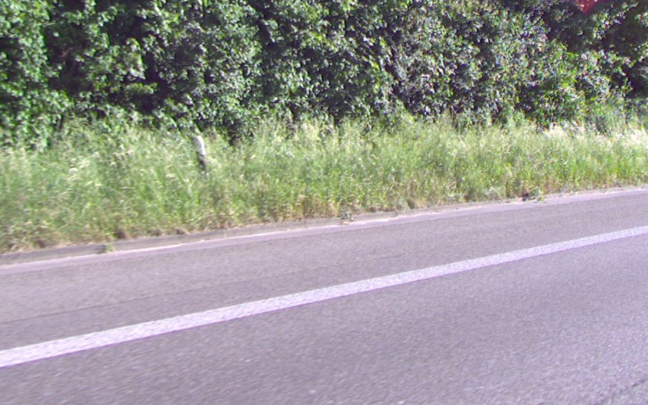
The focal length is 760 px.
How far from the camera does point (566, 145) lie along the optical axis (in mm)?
16778

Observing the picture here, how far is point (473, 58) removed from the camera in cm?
1931

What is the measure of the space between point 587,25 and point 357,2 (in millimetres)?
10200

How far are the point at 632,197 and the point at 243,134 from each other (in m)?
7.56

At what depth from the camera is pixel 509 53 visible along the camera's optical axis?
20976 mm

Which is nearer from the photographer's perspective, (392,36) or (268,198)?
(268,198)

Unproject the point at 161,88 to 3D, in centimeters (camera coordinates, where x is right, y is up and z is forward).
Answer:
(-291, 197, 1335)

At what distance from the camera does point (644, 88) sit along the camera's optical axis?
94.1ft

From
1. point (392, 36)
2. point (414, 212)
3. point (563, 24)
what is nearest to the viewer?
point (414, 212)

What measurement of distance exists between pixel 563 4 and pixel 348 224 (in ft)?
48.9

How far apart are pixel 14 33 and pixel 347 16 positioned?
298 inches

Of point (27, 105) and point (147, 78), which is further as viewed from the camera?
point (147, 78)

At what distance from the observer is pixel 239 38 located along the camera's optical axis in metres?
14.1

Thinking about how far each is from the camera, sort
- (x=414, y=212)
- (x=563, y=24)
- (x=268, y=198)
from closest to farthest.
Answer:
(x=268, y=198)
(x=414, y=212)
(x=563, y=24)

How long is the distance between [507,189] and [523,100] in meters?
8.05

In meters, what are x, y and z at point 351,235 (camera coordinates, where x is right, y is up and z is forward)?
(0.33, -0.38, 9.67)

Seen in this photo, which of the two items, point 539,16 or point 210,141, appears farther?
point 539,16

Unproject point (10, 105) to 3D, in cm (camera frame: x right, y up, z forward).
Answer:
(-496, 145, 1152)

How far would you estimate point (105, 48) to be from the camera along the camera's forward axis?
12.6 meters

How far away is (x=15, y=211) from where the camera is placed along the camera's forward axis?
26.2 feet

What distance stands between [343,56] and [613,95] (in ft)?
42.5

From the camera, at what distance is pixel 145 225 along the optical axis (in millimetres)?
9001

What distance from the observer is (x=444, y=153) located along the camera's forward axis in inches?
544
